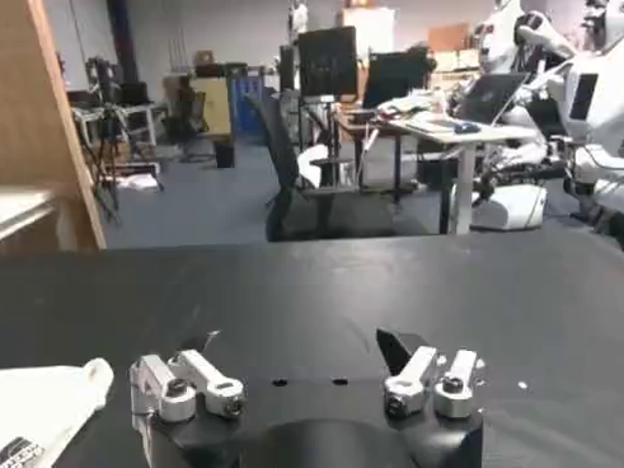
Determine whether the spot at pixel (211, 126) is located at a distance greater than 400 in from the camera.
no

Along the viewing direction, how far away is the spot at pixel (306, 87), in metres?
approx. 2.283 m

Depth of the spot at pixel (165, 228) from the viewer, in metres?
approx. 3.261 m

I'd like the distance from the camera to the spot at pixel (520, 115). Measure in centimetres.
approx. 229.5 cm

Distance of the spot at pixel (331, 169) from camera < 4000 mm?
yes

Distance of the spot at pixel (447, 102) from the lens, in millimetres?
approx. 2177 mm

